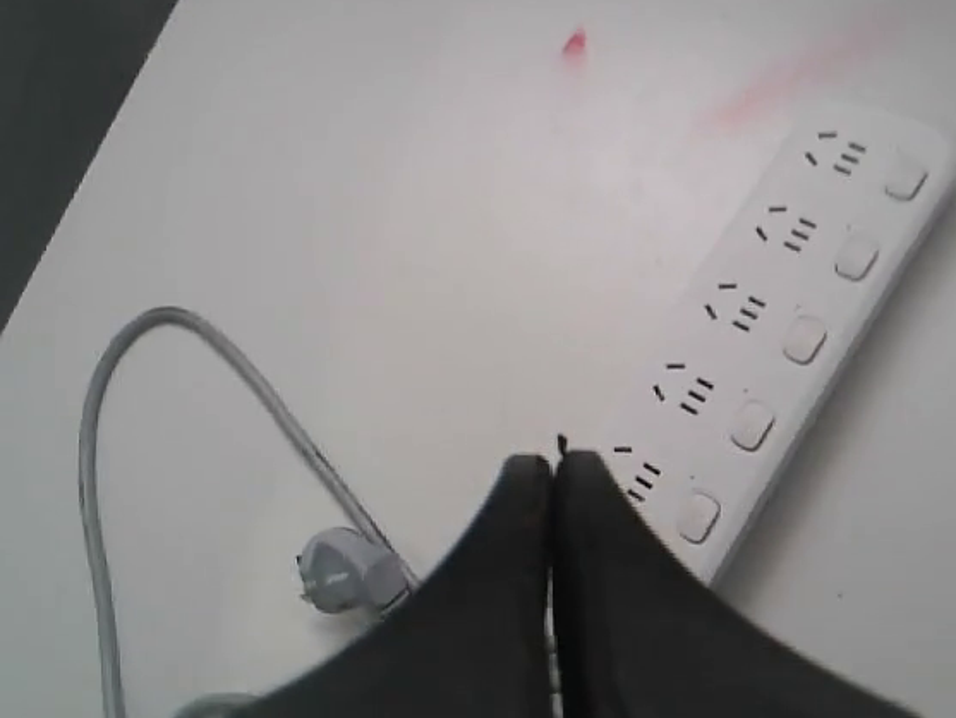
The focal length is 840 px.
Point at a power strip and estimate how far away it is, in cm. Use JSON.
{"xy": [790, 310], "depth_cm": 34.5}
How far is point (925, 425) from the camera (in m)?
0.345
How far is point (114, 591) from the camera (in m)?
0.424
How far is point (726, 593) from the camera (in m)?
0.342
